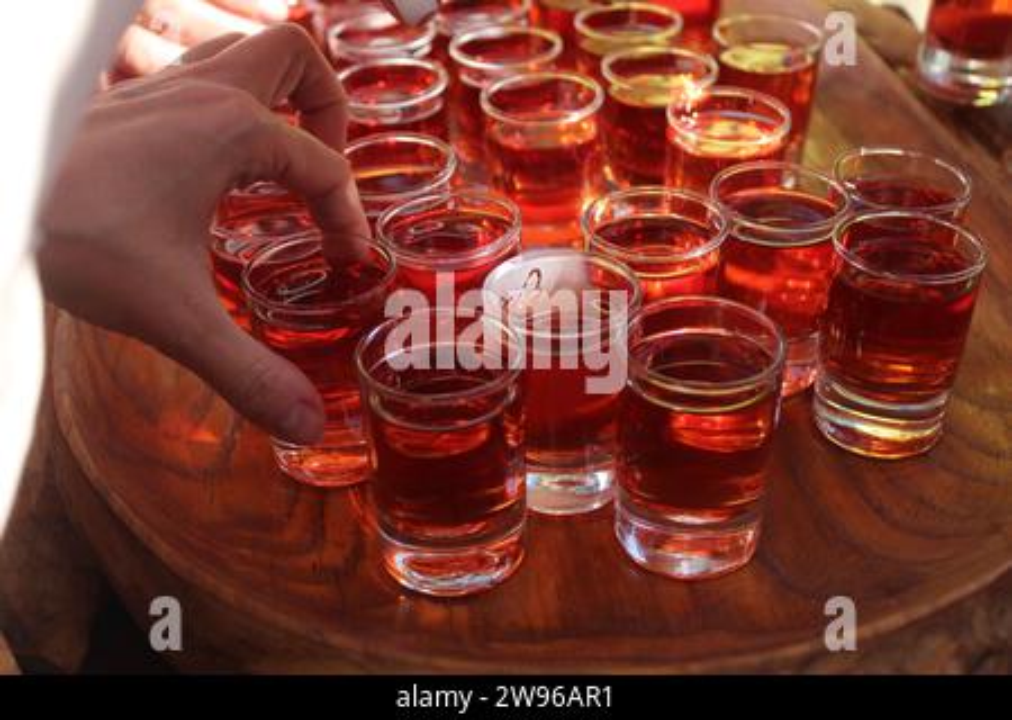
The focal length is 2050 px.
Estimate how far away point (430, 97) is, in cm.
71.9
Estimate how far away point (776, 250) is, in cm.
62.4
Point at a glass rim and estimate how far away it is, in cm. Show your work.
Location: (439, 397)
Opposite edges: (356, 358), (522, 358)
Size in the image = 522 − 356 = 166 px
Actual size ≈ 4.4 cm
Distance from the camera = focal length × actual size / size in the image = 2050 × 4.4 / 166 = 54.3 cm
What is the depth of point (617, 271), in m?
0.594
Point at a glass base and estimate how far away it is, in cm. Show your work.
Location: (687, 543)
Opposite edges: (617, 536), (754, 550)
Size in the image = √((754 − 617)² + (550 − 536)²) = 138 px
Actual size ≈ 3.8 cm
Distance from the camera = focal length × actual size / size in the image = 2050 × 3.8 / 138 = 56.4 cm
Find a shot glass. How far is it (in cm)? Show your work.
Location: (696, 435)
Opposite edges: (680, 579), (711, 298)
Size in the image = √((711 − 680)² + (579 − 298)²) = 283 px
Actual size ≈ 7.7 cm
Distance from the camera = focal length × actual size / size in the image = 2050 × 7.7 / 283 = 55.8 cm
